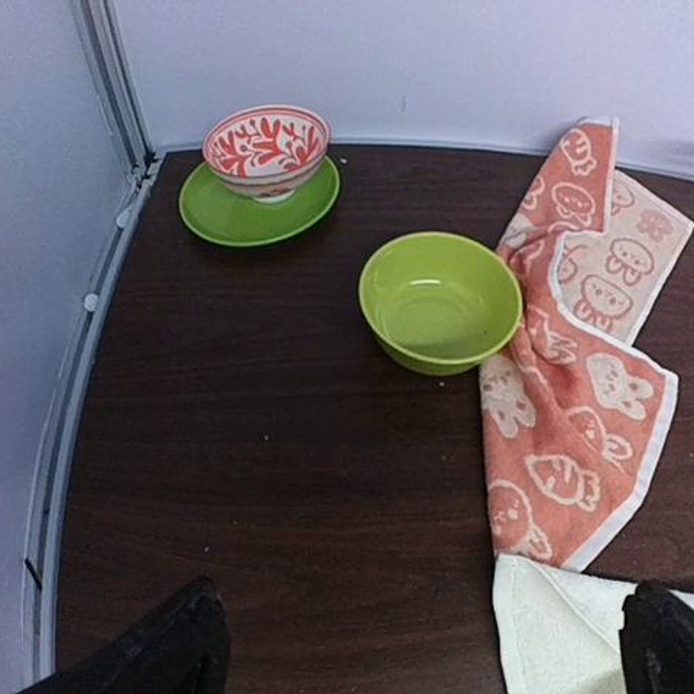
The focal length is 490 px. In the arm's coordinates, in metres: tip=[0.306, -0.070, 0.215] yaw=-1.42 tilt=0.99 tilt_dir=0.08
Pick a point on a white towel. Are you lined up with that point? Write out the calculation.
White towel: pixel (560, 618)
Where the gripper would land, going straight down: (387, 626)
Error right in the image ≈ 0.105 m
Error up in the image ≈ 0.001 m
Image right, in the arm's axes = (cos(yaw), sin(yaw)) = (cos(-1.42), sin(-1.42)) = (0.150, -0.989)
Image up, in the arm's axes = (-sin(yaw), cos(yaw)) = (0.989, 0.150)
Move = error right × image right + error up × image up = 0.105 × (0.150, -0.989) + 0.001 × (0.989, 0.150) = (0.017, -0.104) m
New position = tip + move = (0.306, -0.070) + (0.017, -0.104) = (0.323, -0.174) m
Distance to move = √(0.017² + (-0.104)²) = 0.105 m
Lined up (within 0.02 m)? 0.105 ≥ 0.02, so no
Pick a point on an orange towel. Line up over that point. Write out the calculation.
Orange towel: pixel (576, 404)
Where the gripper would land, going straight down: (387, 626)
Error right in the image ≈ 0.131 m
Error up in the image ≈ 0.150 m
Image right, in the arm's axes = (cos(yaw), sin(yaw)) = (cos(-1.42), sin(-1.42)) = (0.150, -0.989)
Image up, in the arm's axes = (-sin(yaw), cos(yaw)) = (0.989, 0.150)
Move = error right × image right + error up × image up = 0.131 × (0.150, -0.989) + 0.150 × (0.989, 0.150) = (0.168, -0.107) m
New position = tip + move = (0.306, -0.070) + (0.168, -0.107) = (0.474, -0.177) m
Distance to move = √(0.168² + (-0.107)²) = 0.199 m
Lined up to begin with (within 0.02 m)? 0.199 ≥ 0.02, so no
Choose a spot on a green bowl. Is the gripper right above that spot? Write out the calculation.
Green bowl: pixel (441, 302)
Where the gripper would land, going straight down: (387, 626)
Error right in the image ≈ 0.034 m
Error up in the image ≈ 0.231 m
Image right, in the arm's axes = (cos(yaw), sin(yaw)) = (cos(-1.42), sin(-1.42)) = (0.150, -0.989)
Image up, in the arm's axes = (-sin(yaw), cos(yaw)) = (0.989, 0.150)
Move = error right × image right + error up × image up = 0.034 × (0.150, -0.989) + 0.231 × (0.989, 0.150) = (0.234, 0.001) m
New position = tip + move = (0.306, -0.070) + (0.234, 0.001) = (0.540, -0.069) m
Distance to move = √(0.234² + 0.001²) = 0.234 m
Lined up (within 0.02 m)? 0.234 ≥ 0.02, so no
